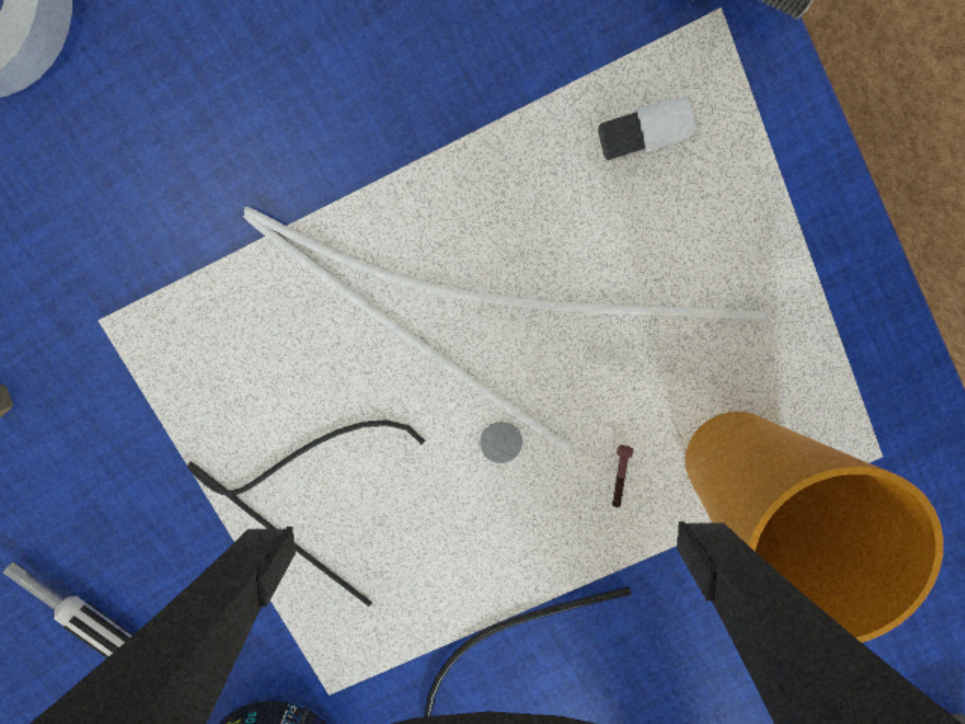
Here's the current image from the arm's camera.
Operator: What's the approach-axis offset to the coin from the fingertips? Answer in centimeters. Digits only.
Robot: 22.0
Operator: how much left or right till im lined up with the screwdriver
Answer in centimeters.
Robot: 23.2 left
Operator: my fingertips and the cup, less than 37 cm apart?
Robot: Yep.
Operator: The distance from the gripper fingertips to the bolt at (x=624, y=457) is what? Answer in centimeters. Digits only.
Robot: 24.0
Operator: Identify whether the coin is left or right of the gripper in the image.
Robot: right
